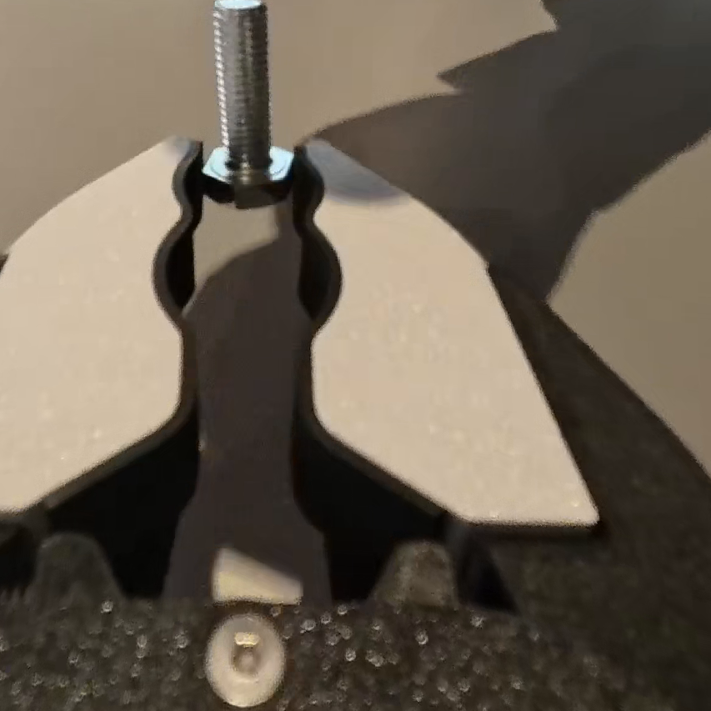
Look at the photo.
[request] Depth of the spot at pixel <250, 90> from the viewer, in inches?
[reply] 4.3 in
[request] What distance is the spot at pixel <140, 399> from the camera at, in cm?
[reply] 7.4 cm
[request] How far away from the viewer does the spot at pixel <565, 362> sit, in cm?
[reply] 8.7 cm
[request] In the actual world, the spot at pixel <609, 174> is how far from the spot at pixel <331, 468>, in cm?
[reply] 23.6 cm
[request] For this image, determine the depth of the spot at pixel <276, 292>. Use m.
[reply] 0.229 m
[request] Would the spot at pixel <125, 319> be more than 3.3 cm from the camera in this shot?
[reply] yes
